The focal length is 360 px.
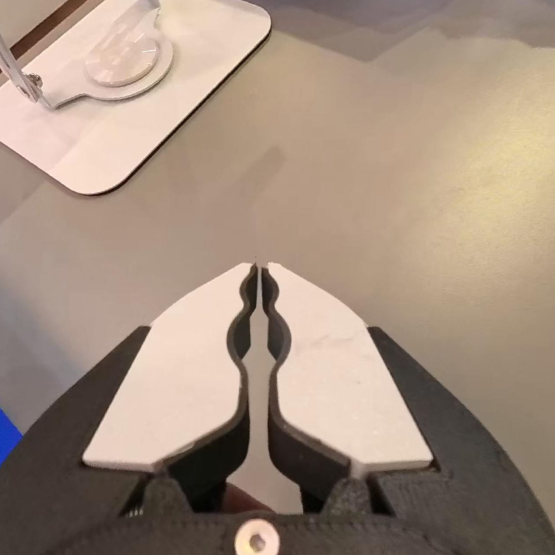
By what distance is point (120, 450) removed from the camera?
0.061 m

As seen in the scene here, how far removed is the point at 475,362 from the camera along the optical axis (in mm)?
192

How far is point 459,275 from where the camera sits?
0.699 ft

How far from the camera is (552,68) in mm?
273

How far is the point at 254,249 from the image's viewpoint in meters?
0.229

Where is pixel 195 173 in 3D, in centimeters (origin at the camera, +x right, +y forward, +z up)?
(-6.0, 25.7, 7.3)

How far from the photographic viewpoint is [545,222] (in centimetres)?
22.3

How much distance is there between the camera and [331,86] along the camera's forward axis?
0.283m

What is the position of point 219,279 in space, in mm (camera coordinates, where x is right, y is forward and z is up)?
(-19, 113, -1)

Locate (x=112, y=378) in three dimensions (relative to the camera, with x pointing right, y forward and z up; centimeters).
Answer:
(-3.7, 7.6, -2.3)

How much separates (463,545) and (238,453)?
0.041 metres

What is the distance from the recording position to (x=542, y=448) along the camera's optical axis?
173 mm

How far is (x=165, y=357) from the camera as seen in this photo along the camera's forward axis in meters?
0.082
